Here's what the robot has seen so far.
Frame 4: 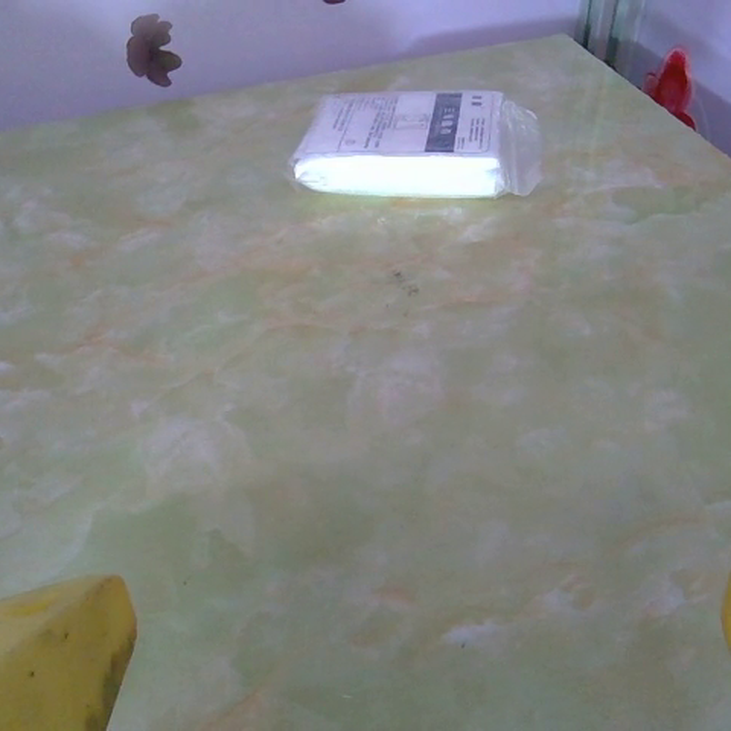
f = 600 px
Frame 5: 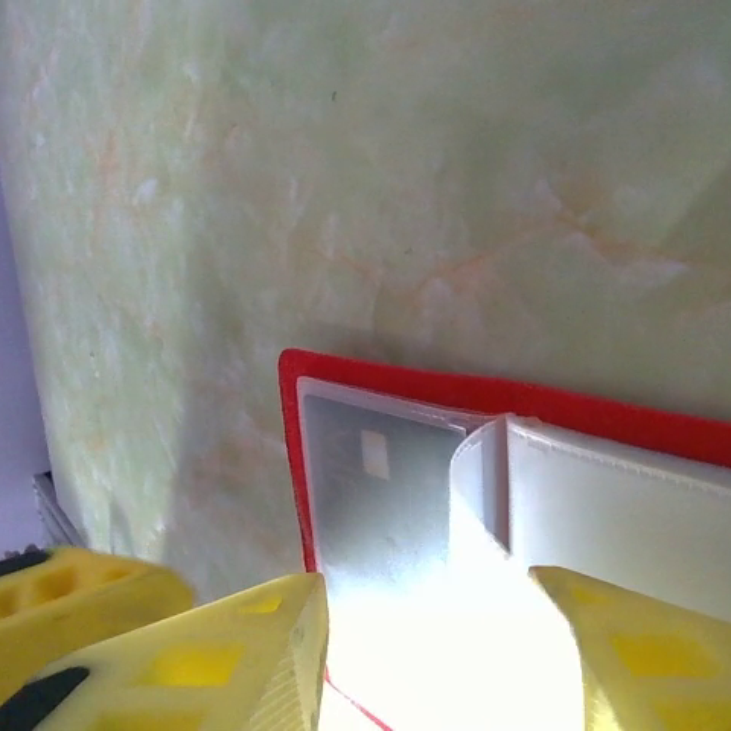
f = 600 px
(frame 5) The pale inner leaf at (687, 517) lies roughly 0.042 m from the fingertips.
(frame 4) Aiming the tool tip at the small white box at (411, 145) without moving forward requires 0.004 m left and 0.050 m up.
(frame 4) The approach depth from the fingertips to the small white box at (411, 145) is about 0.232 m.
